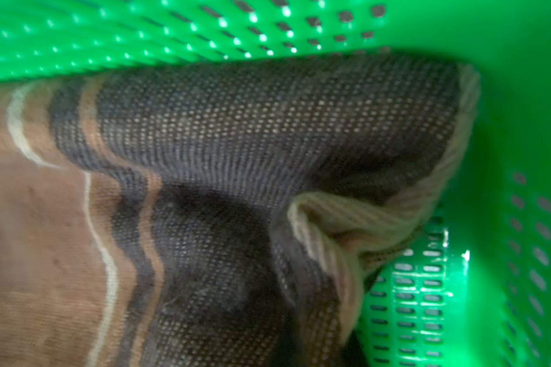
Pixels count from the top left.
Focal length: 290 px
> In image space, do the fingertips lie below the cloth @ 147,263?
Yes.
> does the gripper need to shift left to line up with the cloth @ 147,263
Yes.
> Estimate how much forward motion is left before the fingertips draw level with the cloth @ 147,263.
About 2.5 centimetres.
